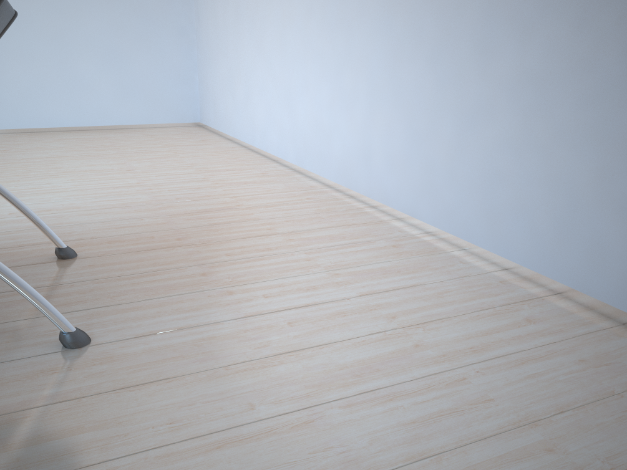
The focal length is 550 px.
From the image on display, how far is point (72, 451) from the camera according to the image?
1.13 meters

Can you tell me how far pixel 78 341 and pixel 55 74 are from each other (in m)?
4.91

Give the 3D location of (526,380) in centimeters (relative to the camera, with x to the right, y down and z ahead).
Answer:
(54, 37, 140)

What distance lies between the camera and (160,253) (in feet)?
7.41

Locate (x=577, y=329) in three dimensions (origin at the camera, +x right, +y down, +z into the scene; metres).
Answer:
(0.80, 0.28, 1.67)

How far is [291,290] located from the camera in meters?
1.92

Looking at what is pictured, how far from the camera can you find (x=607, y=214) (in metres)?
1.71

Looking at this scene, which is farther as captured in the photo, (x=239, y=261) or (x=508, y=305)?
(x=239, y=261)

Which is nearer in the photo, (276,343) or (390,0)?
(276,343)

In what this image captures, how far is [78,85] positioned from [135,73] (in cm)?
59

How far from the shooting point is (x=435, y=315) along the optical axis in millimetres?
1751

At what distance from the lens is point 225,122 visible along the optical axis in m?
5.39

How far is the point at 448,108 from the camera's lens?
2.34 metres

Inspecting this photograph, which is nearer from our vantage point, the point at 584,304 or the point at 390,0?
the point at 584,304

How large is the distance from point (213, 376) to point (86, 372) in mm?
324

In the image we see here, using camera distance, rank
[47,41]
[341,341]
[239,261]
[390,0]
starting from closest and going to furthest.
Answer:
[341,341], [239,261], [390,0], [47,41]

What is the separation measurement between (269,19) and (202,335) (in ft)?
10.1

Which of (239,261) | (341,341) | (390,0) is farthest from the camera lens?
(390,0)

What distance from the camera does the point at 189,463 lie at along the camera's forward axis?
3.60ft

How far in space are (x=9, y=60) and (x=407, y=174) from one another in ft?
15.1

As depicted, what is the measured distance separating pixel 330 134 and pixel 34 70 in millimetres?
3740

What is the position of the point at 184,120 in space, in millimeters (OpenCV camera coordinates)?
(-1456, -1297, 6258)

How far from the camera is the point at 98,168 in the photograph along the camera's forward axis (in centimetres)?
391
